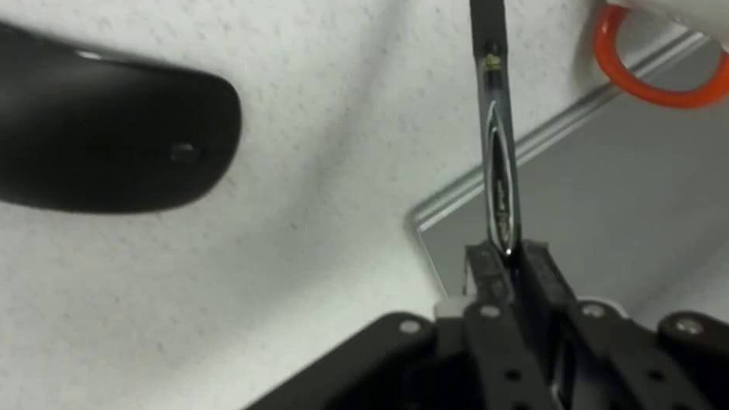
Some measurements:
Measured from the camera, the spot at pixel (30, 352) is 0.271 m away.
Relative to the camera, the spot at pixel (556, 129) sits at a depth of 0.327 m.
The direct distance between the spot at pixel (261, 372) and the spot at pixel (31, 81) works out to 0.214 m.
